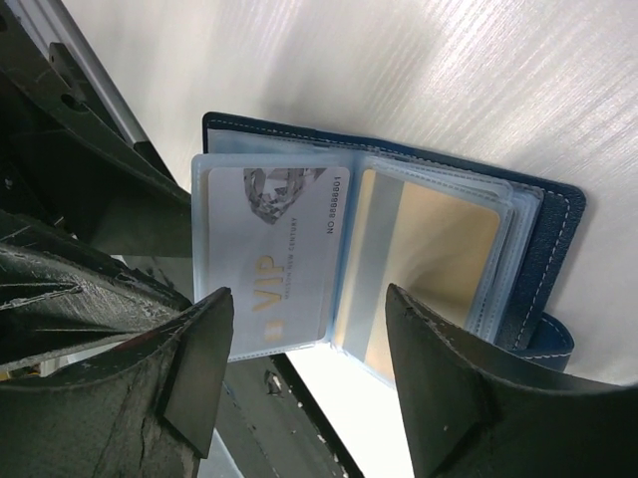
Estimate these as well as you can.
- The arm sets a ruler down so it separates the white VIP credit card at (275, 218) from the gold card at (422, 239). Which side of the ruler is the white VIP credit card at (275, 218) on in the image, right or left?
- left
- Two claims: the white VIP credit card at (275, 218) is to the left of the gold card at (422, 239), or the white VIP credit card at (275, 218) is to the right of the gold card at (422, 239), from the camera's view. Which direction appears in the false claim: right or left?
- right
